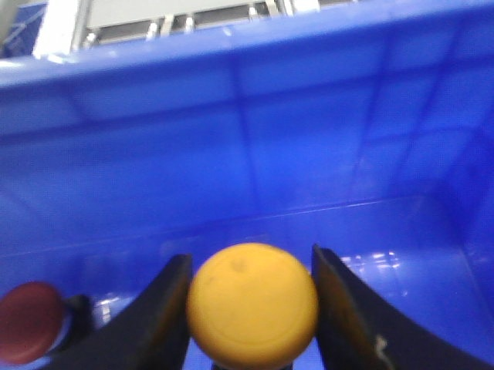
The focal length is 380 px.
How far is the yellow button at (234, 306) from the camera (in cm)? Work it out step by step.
Actual size ≈ 3.5 cm
Edge pixels: (187, 306), (317, 306)
Apparent size = 317 − 187 = 130 px
Distance = focal length × actual size ÷ apparent size = 380 × 3.5 ÷ 130 = 10.2 cm
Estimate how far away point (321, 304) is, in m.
0.102
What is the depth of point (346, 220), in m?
0.272
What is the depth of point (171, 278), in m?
0.095
